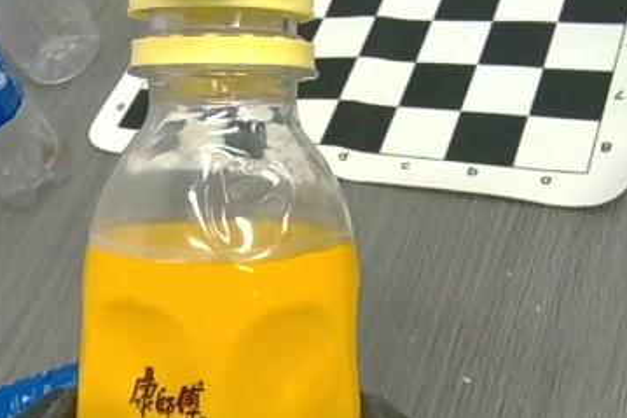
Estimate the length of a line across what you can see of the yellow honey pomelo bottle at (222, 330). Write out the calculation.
Real size ~ 4.5 cm
Opposite edges: (82, 330), (357, 330)
Size in the image = 357 - 82 = 275 px
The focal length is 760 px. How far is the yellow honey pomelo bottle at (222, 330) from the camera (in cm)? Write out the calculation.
Depth = focal length * real size / size in the image = 760 * 4.5 / 275 = 12.4 cm
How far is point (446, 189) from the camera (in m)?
0.41
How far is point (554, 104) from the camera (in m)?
0.41
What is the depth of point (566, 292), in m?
0.36
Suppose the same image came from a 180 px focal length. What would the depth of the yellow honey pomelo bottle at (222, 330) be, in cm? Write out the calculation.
Depth = focal length * real size / size in the image = 180 * 4.5 / 275 = 2.9 cm
